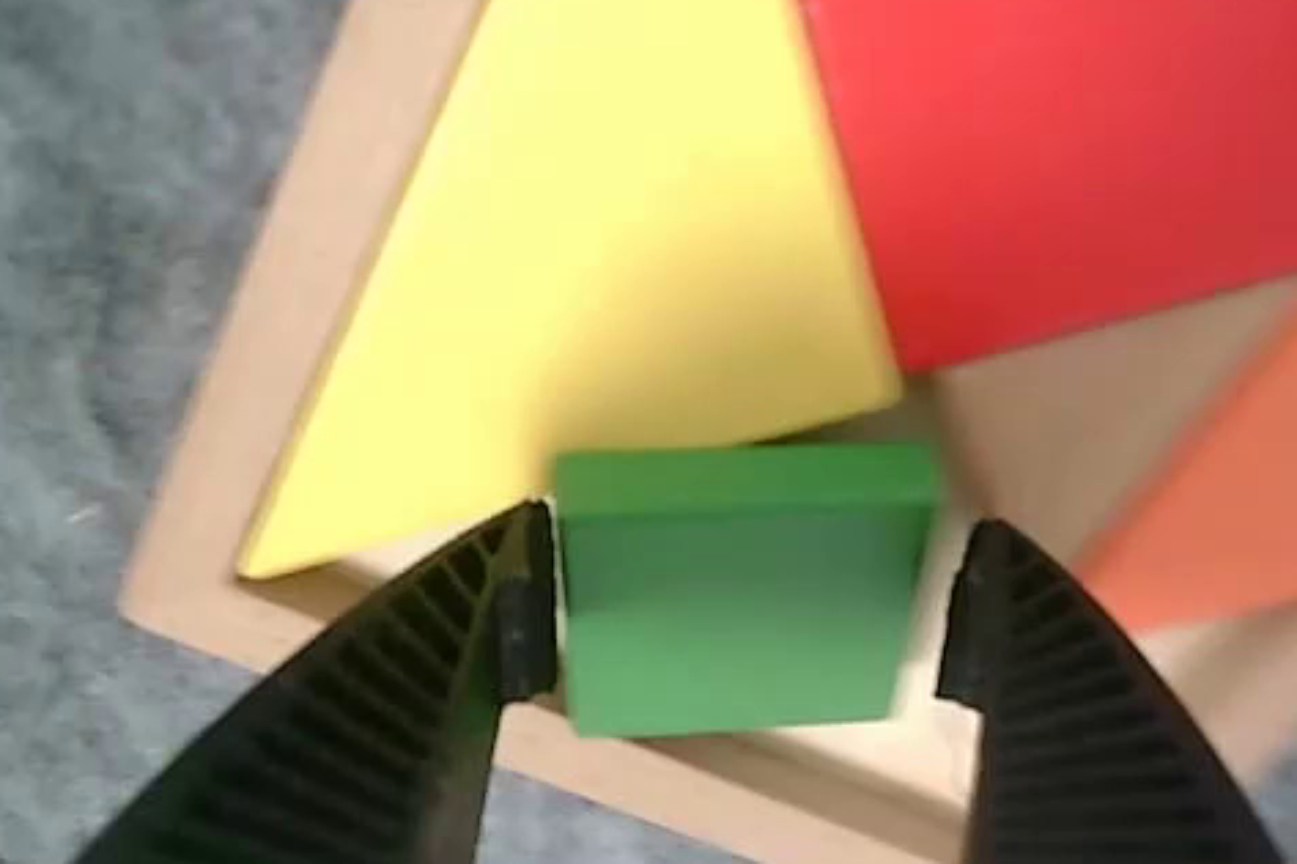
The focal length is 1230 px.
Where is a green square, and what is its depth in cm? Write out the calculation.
Pixel: (741, 615)
Edges: (561, 600), (931, 578)
Size in the image = √((931 − 561)² + (600 − 578)²) = 371 px
Real size ≈ 3.8 cm
Distance from the camera = focal length × real size ÷ size in the image = 1230 × 3.8 ÷ 371 = 12.6 cm
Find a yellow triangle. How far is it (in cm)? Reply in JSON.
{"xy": [621, 220], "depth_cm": 11.8}
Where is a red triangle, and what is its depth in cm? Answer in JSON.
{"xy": [1084, 1], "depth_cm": 11.0}
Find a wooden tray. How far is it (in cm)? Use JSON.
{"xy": [366, 163], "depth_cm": 11.4}
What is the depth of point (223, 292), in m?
0.127
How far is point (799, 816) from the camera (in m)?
0.149
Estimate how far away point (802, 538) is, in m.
0.125
